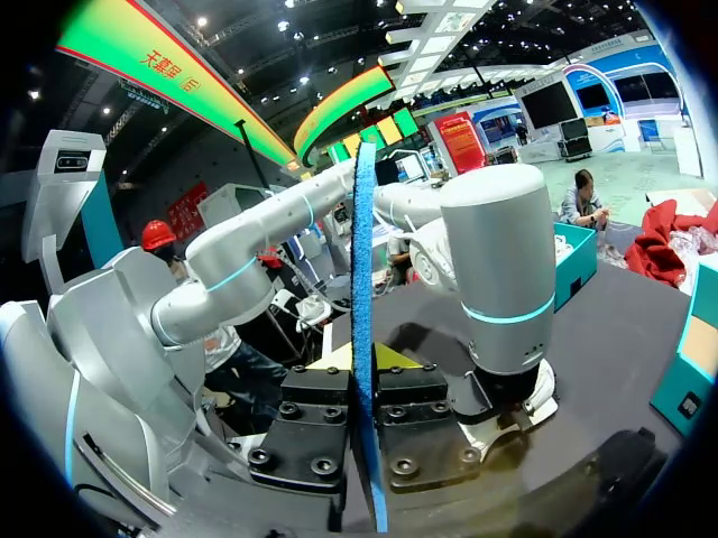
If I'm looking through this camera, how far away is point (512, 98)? It's about 580 cm away.
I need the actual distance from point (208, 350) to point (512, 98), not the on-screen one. Around 1009 cm, point to point.
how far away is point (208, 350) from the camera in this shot The depth is 112 cm.
